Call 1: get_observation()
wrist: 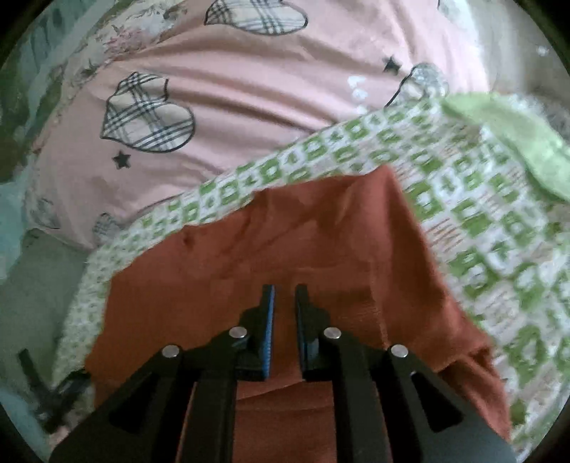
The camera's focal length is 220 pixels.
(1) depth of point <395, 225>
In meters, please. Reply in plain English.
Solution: Roughly 0.183 m.
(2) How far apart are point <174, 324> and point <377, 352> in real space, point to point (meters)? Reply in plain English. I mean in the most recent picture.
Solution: Somewhere around 0.242 m.
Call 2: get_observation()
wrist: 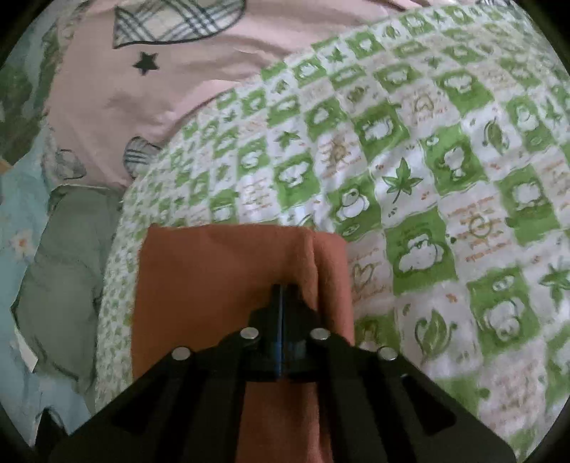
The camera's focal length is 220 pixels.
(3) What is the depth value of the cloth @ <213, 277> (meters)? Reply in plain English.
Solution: Estimated at 0.164 m.
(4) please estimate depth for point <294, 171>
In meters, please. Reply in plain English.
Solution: Around 0.182 m.
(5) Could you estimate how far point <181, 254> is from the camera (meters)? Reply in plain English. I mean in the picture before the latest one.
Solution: 0.304 m, roughly.
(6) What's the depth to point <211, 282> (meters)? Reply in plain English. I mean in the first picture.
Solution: The depth is 0.256 m.
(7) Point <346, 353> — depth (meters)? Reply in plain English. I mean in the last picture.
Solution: The depth is 0.067 m.
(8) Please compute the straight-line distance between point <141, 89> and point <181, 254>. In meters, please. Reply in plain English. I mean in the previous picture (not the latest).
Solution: My estimate is 0.317 m.
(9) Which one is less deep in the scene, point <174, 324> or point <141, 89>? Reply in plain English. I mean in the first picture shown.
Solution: Going with point <174, 324>.
